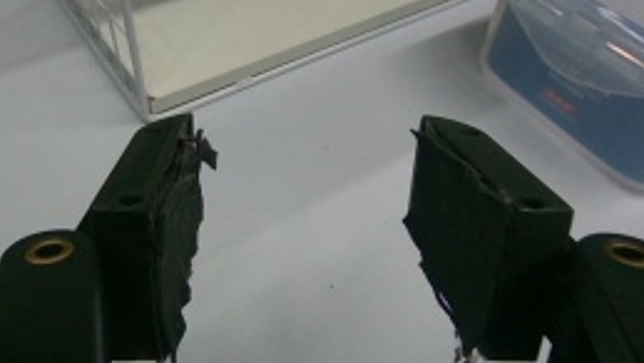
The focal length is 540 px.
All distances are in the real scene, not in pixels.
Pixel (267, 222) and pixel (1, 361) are 7.0 inches apart.
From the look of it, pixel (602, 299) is 2.7 inches from the camera.
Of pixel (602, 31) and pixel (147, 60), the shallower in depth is pixel (602, 31).
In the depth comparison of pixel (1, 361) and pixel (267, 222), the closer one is pixel (1, 361).
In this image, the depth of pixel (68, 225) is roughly 8.6 inches.
